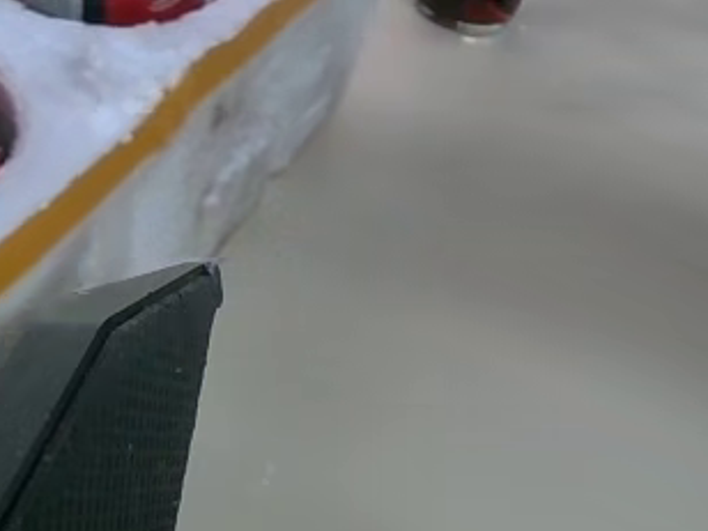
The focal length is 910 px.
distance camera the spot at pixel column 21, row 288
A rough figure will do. 19 cm
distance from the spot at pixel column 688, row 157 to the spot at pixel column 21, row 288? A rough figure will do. 31 cm
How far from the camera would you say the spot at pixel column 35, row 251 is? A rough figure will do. 19 cm
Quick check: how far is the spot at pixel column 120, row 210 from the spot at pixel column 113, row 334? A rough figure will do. 15 cm
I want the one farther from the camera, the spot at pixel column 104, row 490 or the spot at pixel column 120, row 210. The spot at pixel column 120, row 210
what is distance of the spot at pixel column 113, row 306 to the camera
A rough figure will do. 8 cm
